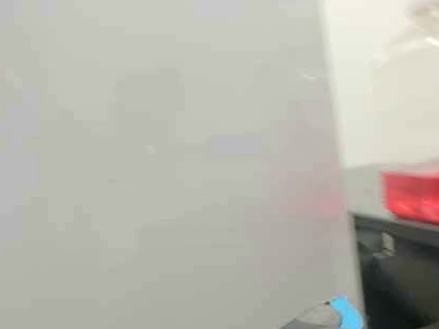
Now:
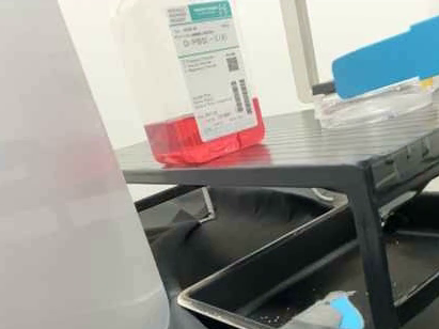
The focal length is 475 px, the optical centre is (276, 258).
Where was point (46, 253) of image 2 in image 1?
[273, 290]
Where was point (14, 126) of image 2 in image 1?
[270, 165]
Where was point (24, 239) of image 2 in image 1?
[258, 274]
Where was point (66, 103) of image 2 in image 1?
[316, 144]
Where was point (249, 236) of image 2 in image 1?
[436, 287]
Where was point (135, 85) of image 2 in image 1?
[382, 131]
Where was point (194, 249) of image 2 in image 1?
[374, 289]
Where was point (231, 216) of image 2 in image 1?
[411, 259]
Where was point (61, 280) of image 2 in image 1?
[280, 318]
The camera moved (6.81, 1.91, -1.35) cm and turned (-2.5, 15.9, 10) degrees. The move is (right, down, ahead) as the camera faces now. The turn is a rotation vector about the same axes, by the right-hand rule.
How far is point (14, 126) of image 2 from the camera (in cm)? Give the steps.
In image 1: (270, 165)
Lens distortion: too large to triangulate
Depth by eye ≈ 31.4 cm
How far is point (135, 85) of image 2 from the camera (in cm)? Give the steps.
In image 1: (382, 131)
Lens distortion: small
With the camera's turn undone = (382, 131) rotated by (2.5, -15.9, -10) degrees = (224, 106)
Shift in x = 224 - 135 = 89 px
Pixels from centre = 224 - 276 = -52 px
Depth = (focal length × move right - pixels from centre × move ahead) / shift = (475 × 6.81 - (-52) × (-1.35)) / 89 = (3234.75 - 70.2) / 89 = 3164.55 / 89 = 35.6 cm
